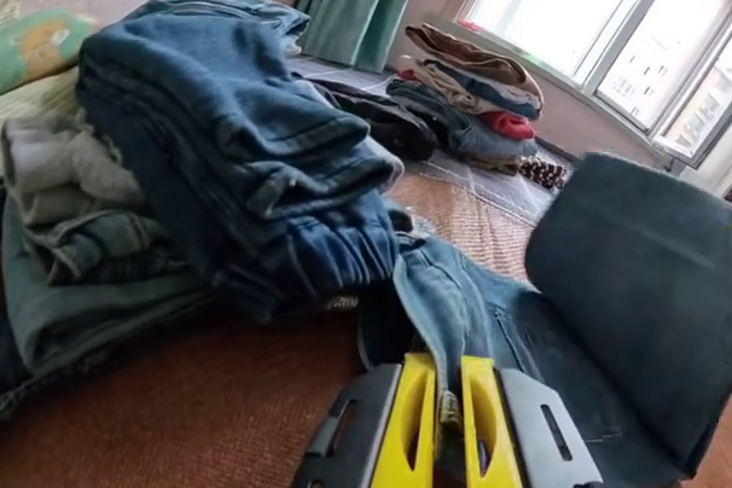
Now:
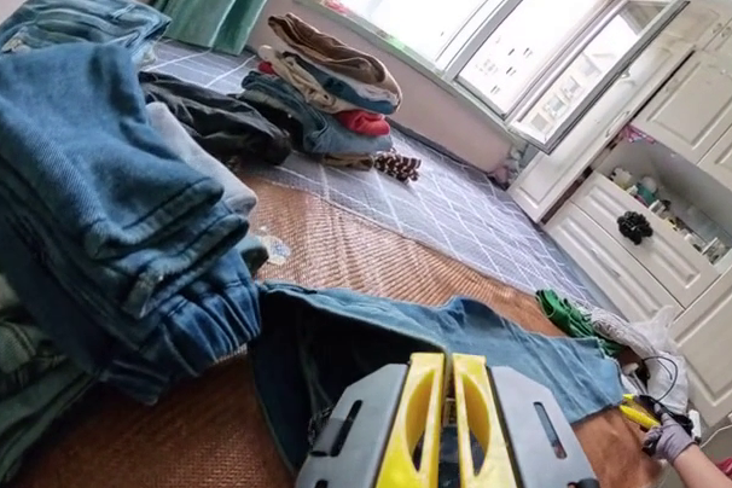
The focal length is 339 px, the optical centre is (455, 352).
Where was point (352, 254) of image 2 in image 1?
[498, 242]
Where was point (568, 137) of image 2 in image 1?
[714, 150]
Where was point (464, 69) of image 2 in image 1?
[602, 84]
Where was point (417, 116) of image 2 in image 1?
[560, 130]
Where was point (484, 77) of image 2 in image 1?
[623, 97]
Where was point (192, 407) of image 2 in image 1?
[310, 343]
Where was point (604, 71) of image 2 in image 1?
out of view
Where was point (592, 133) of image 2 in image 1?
out of view
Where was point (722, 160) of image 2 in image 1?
out of view
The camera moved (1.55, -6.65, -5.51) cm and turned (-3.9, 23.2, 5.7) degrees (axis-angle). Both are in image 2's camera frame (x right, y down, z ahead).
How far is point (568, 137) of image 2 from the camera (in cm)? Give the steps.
Same point in image 1: (714, 150)
Lens distortion: too large to triangulate
Depth ≈ 303.8 cm
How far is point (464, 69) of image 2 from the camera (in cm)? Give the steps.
Same point in image 1: (602, 84)
Lens distortion: too large to triangulate
Depth ≈ 293.2 cm
